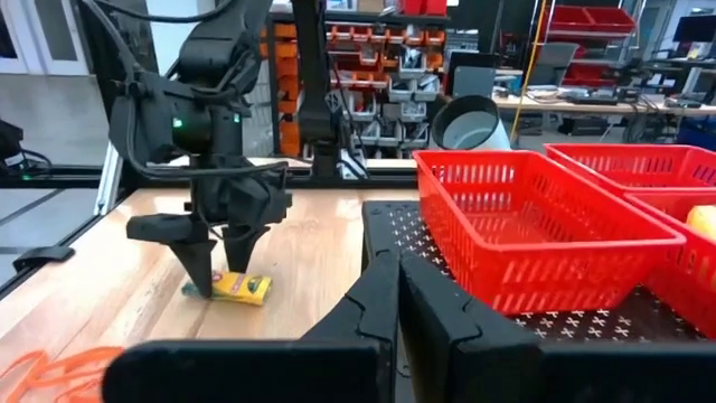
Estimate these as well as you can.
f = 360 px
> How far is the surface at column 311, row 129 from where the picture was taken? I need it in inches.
25.6
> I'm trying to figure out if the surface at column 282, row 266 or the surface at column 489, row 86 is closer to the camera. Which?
surface at column 282, row 266
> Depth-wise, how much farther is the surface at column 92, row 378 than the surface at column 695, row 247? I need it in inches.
4.9
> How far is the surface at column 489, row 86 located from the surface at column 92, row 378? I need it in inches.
86.2
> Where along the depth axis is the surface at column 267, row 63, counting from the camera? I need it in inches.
98.0
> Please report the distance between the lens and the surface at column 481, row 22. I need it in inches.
154.0
